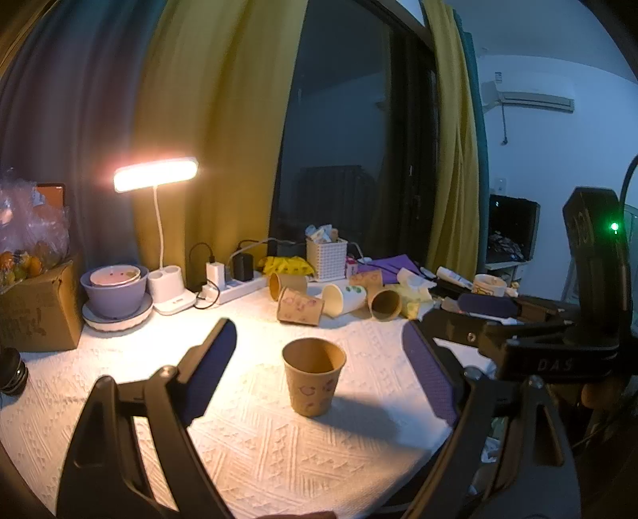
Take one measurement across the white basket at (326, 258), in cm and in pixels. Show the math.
True size ≈ 11.3 cm
Edge pixels: (307, 260), (345, 259)
Apparent size = sqrt((345 - 307)^2 + (260 - 259)^2) = 38 px
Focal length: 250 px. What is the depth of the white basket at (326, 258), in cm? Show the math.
Distance = focal length * true size / apparent size = 250 * 11.3 / 38 = 74.3 cm
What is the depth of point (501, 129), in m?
1.519
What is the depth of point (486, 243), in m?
1.061
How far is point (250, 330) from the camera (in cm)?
44.2
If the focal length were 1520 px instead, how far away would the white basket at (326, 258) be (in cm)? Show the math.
Distance = focal length * true size / apparent size = 1520 * 11.3 / 38 = 452.0 cm
